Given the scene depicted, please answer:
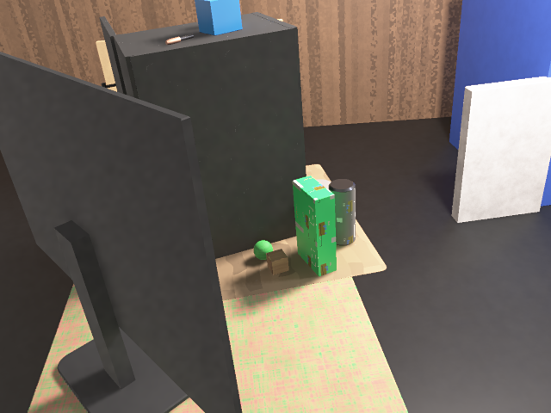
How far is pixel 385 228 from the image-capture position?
2446mm

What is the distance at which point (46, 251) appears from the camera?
0.899m

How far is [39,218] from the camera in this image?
835 millimetres

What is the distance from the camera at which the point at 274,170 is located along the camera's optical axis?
1012 millimetres

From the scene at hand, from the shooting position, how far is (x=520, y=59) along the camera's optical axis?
2346 mm

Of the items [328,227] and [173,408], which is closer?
[173,408]

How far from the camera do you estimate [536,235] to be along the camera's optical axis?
7.538 ft

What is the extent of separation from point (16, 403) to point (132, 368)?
3.908 feet

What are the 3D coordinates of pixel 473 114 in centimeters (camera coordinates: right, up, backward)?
(83.7, 38.7, -216.2)

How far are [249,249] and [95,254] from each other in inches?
17.78

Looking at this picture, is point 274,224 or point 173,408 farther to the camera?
point 274,224

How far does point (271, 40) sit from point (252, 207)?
32.9 centimetres

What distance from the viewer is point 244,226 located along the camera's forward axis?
1.046 m

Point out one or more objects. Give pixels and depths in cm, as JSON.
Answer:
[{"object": "ball", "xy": [262, 249], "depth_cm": 101.5}, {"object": "can", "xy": [344, 210], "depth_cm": 101.2}, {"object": "monitor", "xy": [116, 233], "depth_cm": 56.4}]

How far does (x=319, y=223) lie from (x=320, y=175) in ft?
1.449

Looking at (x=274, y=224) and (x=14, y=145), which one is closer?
(x=14, y=145)

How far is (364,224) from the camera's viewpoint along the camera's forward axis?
248.7cm

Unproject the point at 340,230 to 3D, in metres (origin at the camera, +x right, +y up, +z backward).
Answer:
(0.132, -0.048, -1.037)
